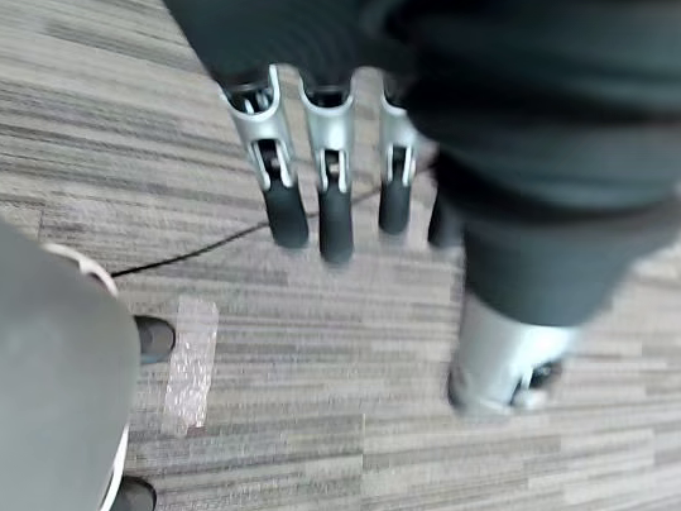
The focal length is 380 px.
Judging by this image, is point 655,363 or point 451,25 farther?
point 655,363

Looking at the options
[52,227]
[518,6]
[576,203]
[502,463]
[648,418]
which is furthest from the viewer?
[648,418]

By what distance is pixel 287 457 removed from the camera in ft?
2.047

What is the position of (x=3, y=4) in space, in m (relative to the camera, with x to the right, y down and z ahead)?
(-0.510, -0.380, 0.621)

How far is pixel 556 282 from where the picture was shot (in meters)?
0.134

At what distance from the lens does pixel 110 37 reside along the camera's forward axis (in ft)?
2.192

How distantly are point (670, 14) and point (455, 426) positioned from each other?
0.789 meters

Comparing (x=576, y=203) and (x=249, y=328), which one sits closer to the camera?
(x=576, y=203)

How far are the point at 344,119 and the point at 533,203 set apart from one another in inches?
2.40

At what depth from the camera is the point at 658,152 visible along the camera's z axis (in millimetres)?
99

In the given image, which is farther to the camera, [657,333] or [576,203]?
[657,333]

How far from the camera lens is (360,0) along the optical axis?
6.2 centimetres

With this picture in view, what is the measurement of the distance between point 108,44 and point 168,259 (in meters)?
0.365

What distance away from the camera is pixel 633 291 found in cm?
101.9

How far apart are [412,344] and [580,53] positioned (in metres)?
0.705

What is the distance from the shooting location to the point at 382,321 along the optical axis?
0.724 meters

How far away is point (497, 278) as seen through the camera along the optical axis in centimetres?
14.2

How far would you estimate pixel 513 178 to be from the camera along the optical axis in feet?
0.283

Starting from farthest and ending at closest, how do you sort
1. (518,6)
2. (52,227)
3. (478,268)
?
1. (52,227)
2. (478,268)
3. (518,6)

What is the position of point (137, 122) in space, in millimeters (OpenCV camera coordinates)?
(-328, -216, 657)

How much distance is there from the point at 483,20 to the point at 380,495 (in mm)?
764

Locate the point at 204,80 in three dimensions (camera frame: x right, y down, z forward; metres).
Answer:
(-0.239, -0.309, 0.709)

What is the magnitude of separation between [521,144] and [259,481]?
670 mm
